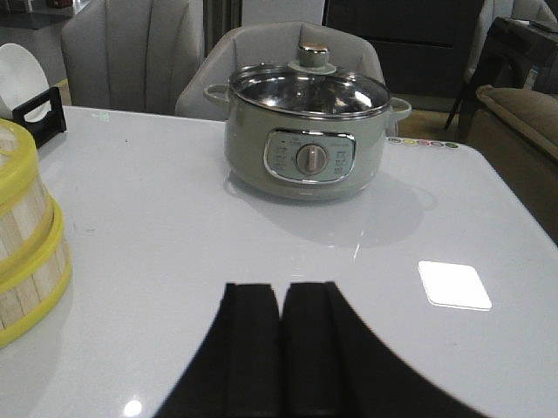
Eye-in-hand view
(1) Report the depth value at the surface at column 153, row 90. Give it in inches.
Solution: 58.6 in
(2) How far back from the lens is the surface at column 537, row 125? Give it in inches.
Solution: 50.8 in
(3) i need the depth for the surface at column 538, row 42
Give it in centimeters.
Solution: 165.2 cm
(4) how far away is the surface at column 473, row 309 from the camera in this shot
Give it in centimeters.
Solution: 46.6 cm
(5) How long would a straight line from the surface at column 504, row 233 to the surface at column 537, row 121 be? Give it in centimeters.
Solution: 88.6 cm
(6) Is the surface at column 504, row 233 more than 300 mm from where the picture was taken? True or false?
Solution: true
